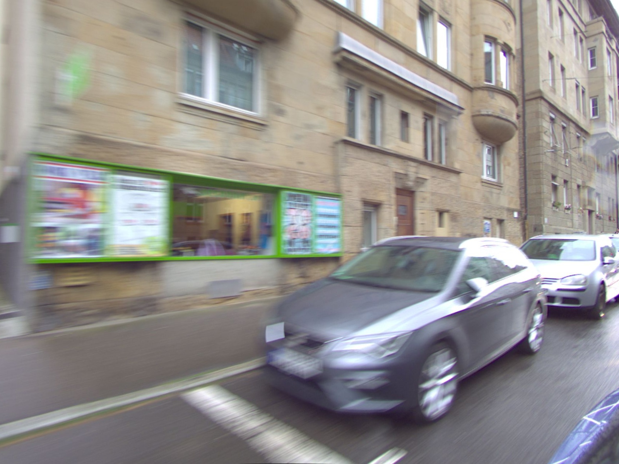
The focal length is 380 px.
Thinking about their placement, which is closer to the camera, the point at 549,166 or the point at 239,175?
the point at 239,175

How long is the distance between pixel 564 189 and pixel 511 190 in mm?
7602

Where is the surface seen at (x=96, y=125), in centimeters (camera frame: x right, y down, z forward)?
(-318, -153, 556)

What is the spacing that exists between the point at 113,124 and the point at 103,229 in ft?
5.23

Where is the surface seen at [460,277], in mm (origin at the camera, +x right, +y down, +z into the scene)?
(1780, 519, 4655)

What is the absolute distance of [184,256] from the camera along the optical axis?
6.43 meters

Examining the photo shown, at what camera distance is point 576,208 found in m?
23.1

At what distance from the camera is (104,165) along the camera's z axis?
214 inches

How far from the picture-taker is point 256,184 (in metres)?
7.47

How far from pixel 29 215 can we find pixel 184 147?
2.61 m

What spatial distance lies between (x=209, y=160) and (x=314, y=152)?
9.03 feet

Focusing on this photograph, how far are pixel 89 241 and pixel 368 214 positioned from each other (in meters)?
7.13

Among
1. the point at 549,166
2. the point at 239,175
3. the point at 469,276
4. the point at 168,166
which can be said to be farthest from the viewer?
the point at 549,166

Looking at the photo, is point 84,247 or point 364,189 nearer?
point 84,247

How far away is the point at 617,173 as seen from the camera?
3193 cm

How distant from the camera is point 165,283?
6215 millimetres

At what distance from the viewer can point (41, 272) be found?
5018 millimetres

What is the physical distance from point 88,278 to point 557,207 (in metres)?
22.4

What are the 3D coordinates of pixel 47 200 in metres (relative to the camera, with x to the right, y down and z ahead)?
(-3.52, -0.41, 4.95)

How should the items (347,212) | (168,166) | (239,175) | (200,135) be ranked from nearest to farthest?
(168,166), (200,135), (239,175), (347,212)

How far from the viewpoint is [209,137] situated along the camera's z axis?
22.6 feet

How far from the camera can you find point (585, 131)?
25196 millimetres

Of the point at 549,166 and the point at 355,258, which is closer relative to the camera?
the point at 355,258
